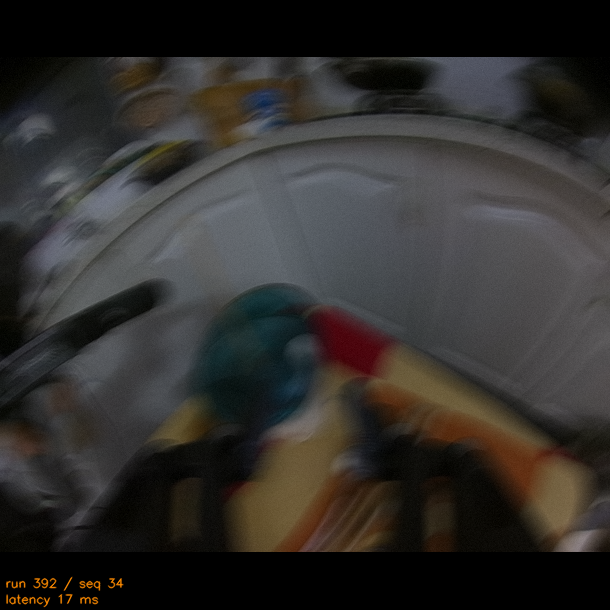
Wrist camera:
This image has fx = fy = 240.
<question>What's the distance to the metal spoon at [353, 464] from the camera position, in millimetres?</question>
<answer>206 millimeters</answer>
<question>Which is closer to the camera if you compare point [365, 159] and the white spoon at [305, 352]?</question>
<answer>the white spoon at [305, 352]</answer>
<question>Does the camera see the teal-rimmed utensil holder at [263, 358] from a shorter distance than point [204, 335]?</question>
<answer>yes</answer>
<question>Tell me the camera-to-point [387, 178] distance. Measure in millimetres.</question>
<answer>375 millimeters</answer>
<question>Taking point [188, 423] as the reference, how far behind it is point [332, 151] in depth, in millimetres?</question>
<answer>96 millimeters</answer>
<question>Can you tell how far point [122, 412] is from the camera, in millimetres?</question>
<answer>510 millimeters</answer>
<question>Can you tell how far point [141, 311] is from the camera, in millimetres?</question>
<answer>123 millimeters</answer>
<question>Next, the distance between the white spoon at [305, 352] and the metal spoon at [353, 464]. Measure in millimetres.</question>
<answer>136 millimeters</answer>
